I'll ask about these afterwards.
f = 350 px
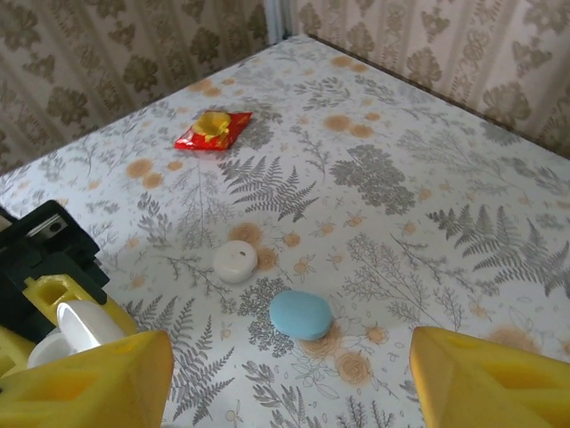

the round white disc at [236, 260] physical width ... 48 mm
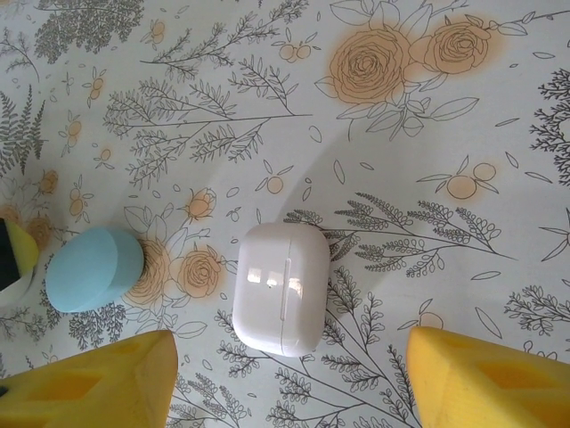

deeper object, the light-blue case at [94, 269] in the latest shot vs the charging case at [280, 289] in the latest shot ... the light-blue case
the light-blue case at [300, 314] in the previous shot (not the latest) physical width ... 60 mm
